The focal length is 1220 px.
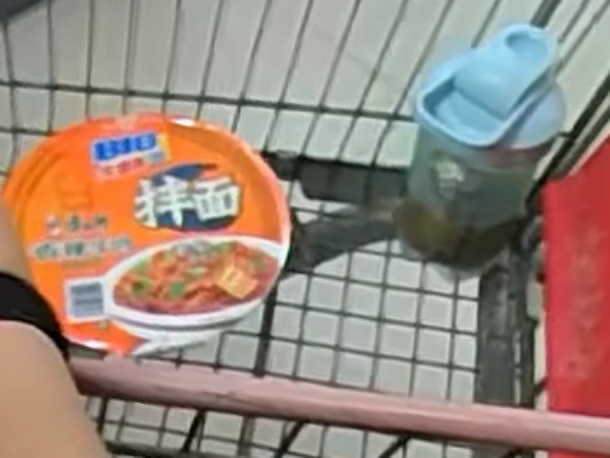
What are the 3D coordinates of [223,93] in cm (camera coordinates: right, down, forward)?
(-5.4, -9.0, 80.5)

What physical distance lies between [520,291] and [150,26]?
305 millimetres

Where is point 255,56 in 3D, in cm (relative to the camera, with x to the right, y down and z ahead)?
(-3.2, -11.1, 78.3)

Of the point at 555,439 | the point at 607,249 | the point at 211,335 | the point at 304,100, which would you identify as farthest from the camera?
the point at 304,100

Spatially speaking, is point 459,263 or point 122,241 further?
point 459,263

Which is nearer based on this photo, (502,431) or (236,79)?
(502,431)

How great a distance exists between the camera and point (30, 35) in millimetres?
775

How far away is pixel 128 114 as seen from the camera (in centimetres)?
80.6

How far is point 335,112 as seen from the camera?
81.5cm

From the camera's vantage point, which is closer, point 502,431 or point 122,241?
point 502,431

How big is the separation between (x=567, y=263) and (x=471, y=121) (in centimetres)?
10.1

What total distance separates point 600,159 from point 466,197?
112 millimetres

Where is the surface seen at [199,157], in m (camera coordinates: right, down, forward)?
(-0.068, -0.046, 0.787)

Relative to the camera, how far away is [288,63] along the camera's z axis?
78.7 cm

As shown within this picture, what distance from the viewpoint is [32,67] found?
0.791 m

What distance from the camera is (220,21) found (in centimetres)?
76.4

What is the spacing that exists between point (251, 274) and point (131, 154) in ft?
0.379

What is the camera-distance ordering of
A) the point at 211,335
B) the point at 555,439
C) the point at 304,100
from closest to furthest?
1. the point at 555,439
2. the point at 211,335
3. the point at 304,100

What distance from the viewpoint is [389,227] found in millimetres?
872

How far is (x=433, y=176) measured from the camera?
77.8cm

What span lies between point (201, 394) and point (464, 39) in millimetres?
450

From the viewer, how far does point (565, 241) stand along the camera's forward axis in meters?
0.700
